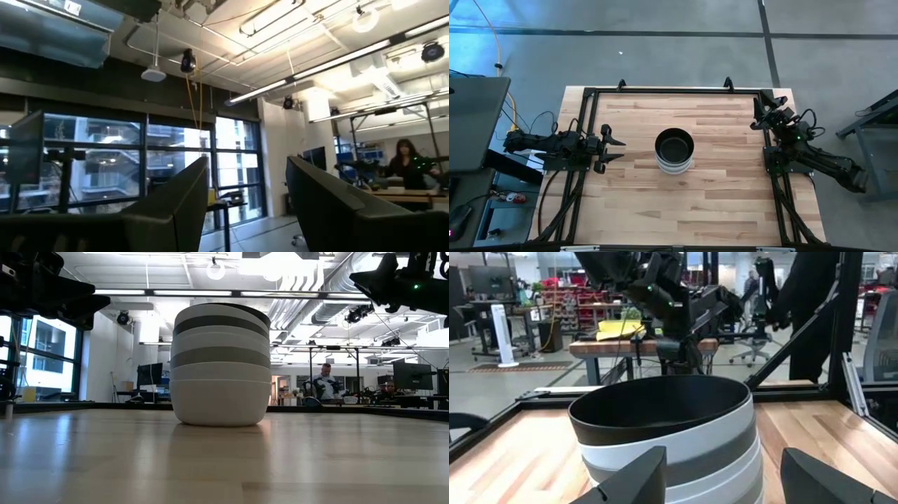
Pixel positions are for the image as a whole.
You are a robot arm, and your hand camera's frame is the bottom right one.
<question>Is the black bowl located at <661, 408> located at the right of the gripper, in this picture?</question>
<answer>no</answer>
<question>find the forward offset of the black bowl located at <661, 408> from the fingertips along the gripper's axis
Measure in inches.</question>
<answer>9.6in</answer>
